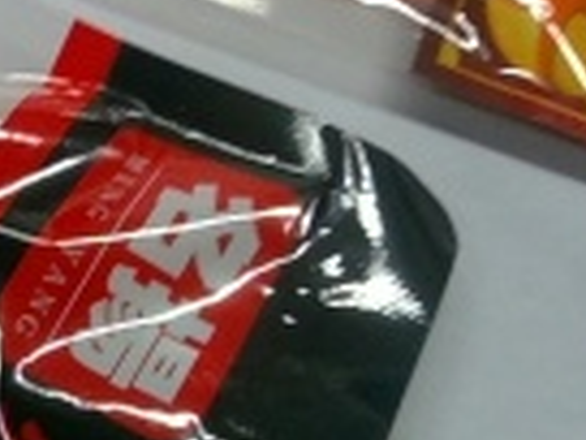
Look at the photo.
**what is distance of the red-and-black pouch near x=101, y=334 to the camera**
122mm

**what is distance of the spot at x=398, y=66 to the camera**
169mm

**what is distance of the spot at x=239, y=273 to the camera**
131mm

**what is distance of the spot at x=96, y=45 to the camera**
145mm

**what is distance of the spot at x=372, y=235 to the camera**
140mm

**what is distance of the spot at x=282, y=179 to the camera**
140mm

